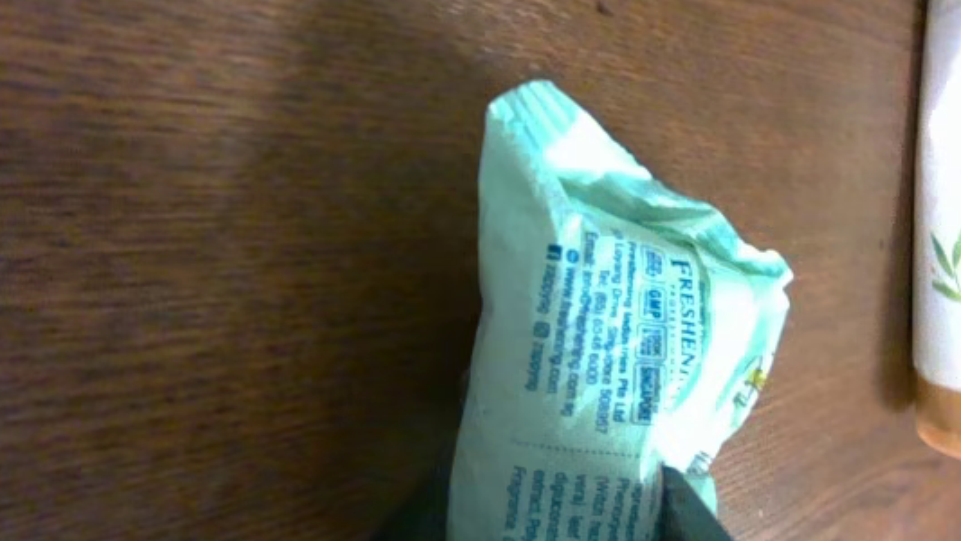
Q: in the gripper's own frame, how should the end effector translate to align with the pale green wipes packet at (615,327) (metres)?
right: 0.010 metres and up: 0.035 metres
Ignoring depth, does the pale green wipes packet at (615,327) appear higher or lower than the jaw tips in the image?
higher
